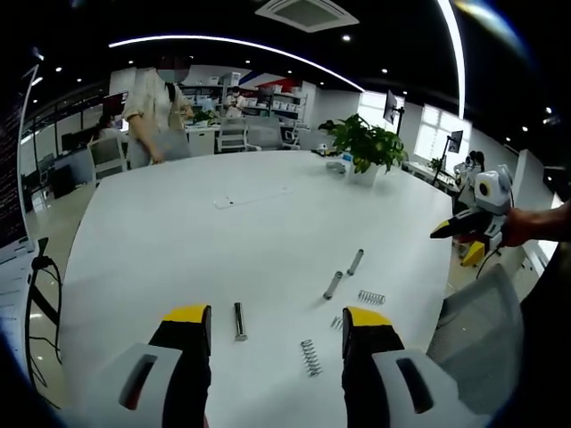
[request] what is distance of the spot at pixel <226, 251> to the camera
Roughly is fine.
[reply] About 36 cm.
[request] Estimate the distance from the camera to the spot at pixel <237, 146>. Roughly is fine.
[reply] Approximately 289 cm.
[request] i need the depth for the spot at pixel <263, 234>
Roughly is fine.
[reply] Depth: 42 cm.
